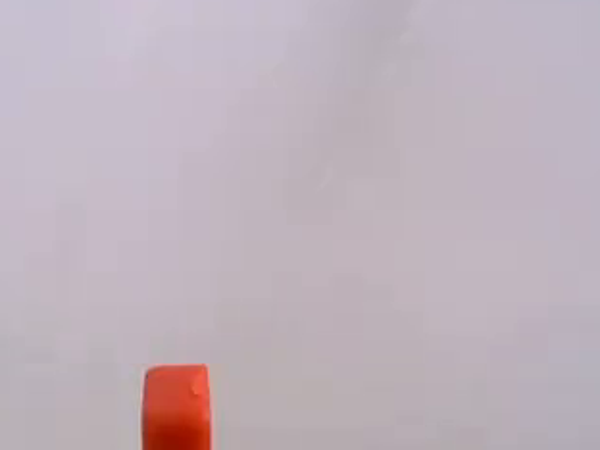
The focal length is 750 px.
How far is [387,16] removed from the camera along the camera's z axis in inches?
36.26

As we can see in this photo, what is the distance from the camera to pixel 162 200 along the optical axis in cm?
66.9

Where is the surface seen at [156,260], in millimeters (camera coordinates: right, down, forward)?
(-137, 34, 706)

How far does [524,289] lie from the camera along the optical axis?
888 mm

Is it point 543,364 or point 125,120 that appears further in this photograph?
point 543,364

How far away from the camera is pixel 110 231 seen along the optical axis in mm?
618

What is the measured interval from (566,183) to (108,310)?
521 mm

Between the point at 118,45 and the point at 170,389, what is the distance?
1.571 ft

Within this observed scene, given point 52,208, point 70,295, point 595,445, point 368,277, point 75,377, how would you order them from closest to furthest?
point 52,208, point 70,295, point 75,377, point 595,445, point 368,277

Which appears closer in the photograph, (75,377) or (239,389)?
(75,377)

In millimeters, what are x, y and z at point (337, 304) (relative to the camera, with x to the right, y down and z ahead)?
(45, 102, 961)

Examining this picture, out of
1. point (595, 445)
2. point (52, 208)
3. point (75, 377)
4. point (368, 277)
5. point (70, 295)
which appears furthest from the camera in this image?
point (368, 277)

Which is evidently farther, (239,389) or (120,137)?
(239,389)

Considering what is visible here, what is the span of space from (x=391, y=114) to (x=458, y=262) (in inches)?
7.66

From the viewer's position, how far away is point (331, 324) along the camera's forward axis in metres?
0.964

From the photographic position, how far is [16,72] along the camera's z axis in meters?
0.450

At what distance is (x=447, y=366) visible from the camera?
0.914 metres

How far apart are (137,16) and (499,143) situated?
1.650 ft

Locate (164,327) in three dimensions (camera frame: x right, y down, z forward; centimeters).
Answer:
(-14.5, 11.0, 78.8)

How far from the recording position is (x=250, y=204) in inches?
33.02

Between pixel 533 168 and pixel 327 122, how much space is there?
0.772 feet

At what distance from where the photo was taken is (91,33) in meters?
0.496

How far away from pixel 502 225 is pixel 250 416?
40.3 centimetres
